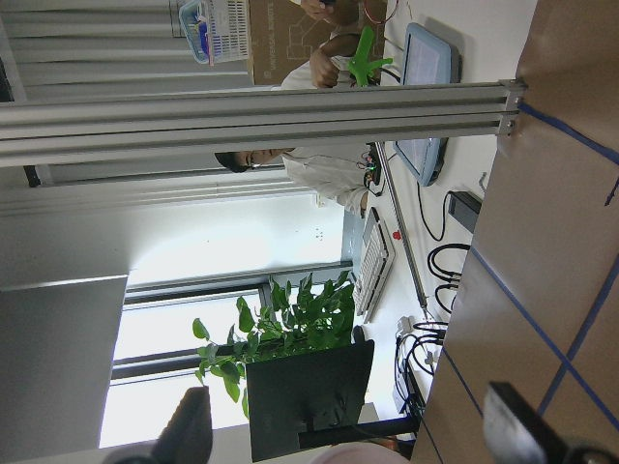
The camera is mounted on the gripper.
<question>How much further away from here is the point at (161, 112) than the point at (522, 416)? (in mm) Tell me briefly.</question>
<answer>Along the optical axis, the point at (161, 112) is offset behind the point at (522, 416) by 361mm.</answer>
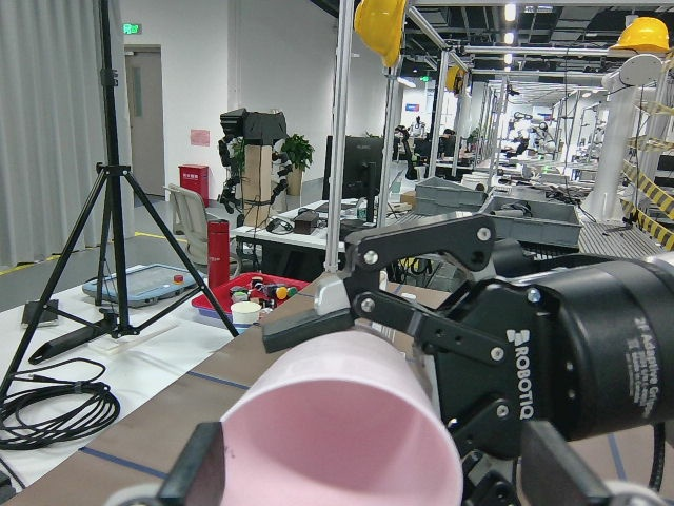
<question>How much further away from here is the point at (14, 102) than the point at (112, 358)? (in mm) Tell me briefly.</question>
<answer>Along the optical axis, the point at (14, 102) is offset behind the point at (112, 358) by 2483mm.</answer>
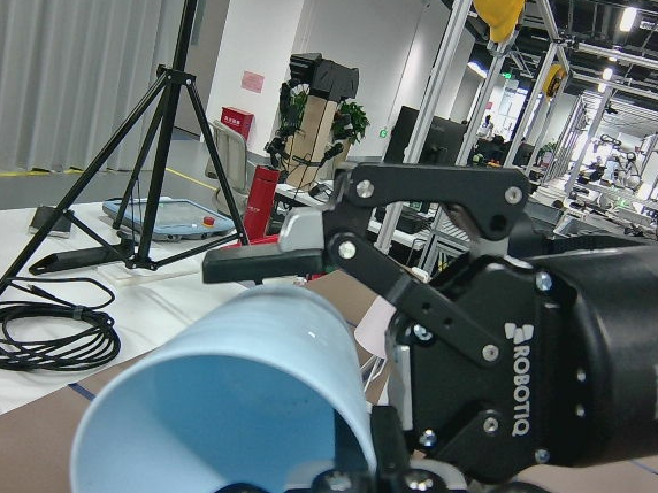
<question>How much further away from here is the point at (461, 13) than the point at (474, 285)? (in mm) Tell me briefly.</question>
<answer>Along the optical axis, the point at (461, 13) is offset behind the point at (474, 285) by 1058mm.</answer>
